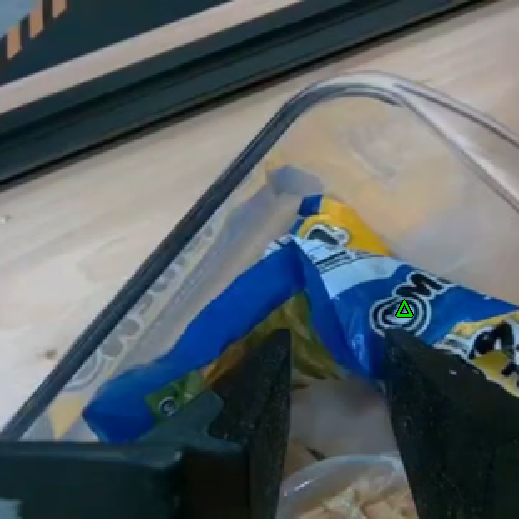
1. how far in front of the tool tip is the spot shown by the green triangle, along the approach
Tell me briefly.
I'd say 0.2 in.
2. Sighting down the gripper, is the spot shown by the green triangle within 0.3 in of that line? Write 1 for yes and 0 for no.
0
